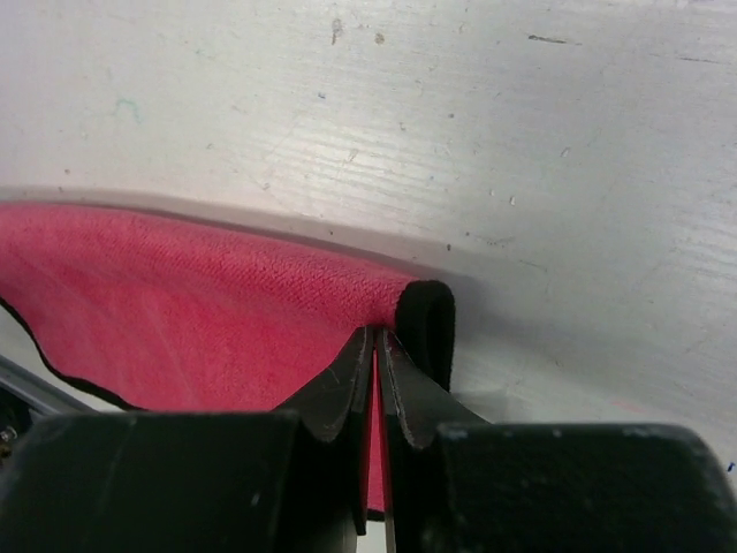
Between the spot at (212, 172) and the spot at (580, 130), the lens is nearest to the spot at (580, 130).
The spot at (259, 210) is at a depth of 183 mm.
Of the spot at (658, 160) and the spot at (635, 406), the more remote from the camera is the spot at (635, 406).
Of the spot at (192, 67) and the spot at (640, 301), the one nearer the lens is the spot at (640, 301).
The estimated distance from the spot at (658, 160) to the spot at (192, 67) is 160 mm.
